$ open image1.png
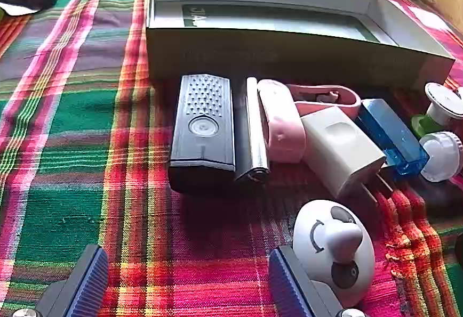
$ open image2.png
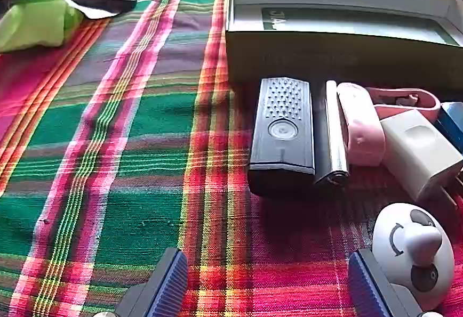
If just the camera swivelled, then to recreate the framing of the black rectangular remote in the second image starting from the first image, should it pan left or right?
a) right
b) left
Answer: b
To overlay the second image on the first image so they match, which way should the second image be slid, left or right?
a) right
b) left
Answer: b
